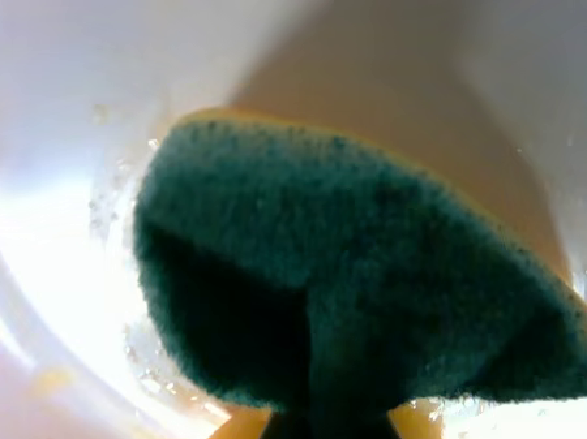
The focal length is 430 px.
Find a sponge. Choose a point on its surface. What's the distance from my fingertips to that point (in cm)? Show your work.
Where the fingertips would meet: pixel (331, 385), depth ~ 9.5 cm
Sponge: pixel (350, 298), depth ~ 7.1 cm
Forward = object depth - fingertip depth = 7.1 - 9.5 = -2.4 cm
Right of the fingertips ~ 0.3 cm
Down from the fingertips ~ -2.3 cm
Total distance = sqrt(forward**2 + right**2 + down**2) = sqrt((-2.4)**2 + 0.3**2 + (-2.3)**2) = 3.3 cm
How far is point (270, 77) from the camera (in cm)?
6.6
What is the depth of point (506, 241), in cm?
7.3
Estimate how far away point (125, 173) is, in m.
0.079
